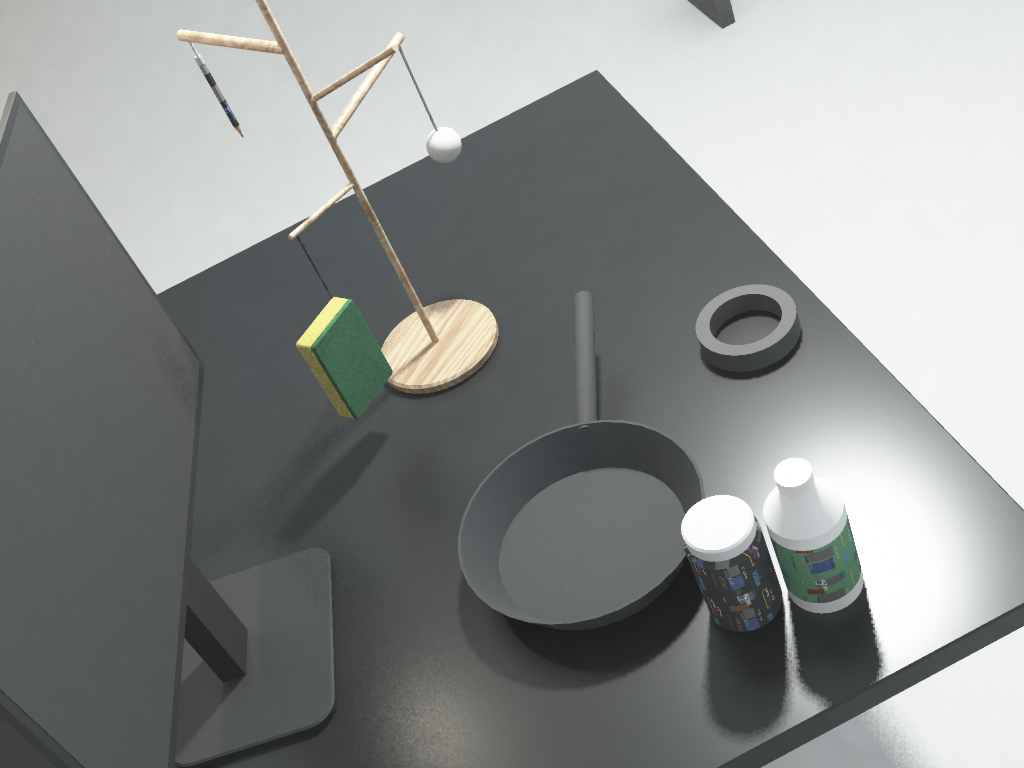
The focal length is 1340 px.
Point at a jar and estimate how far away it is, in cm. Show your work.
Pixel: (731, 563)
Opposite edges: (695, 575), (768, 551)
Size in pixels = sqrt((768 - 695)^2 + (575 - 551)^2) = 77 px
Real size: about 6.3 cm
Distance = focal length * real size / size in pixels = 1340 * 6.3 / 77 = 109.6 cm
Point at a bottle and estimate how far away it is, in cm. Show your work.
Pixel: (812, 539)
Opposite edges: (773, 547), (849, 522)
Size in pixels = sqrt((849 - 773)^2 + (547 - 522)^2) = 80 px
Real size: about 6.4 cm
Distance = focal length * real size / size in pixels = 1340 * 6.4 / 80 = 107.2 cm
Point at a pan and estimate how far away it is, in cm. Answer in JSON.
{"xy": [580, 514], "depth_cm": 130.4}
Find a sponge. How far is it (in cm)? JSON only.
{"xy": [345, 357], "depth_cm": 139.1}
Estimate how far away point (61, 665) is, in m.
0.955
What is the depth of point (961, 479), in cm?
118.9
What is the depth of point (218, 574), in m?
1.421
